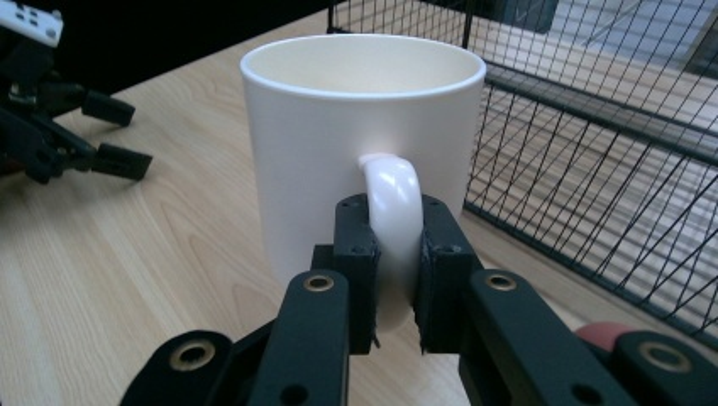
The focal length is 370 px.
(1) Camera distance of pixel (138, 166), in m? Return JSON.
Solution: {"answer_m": 0.301}
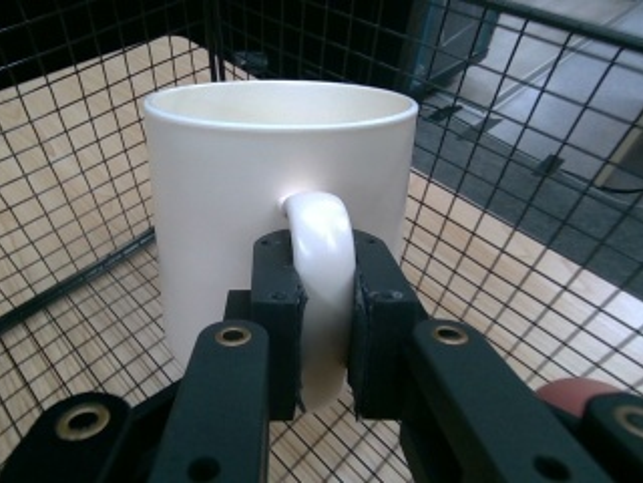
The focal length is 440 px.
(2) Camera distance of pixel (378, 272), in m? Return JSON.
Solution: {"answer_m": 0.080}
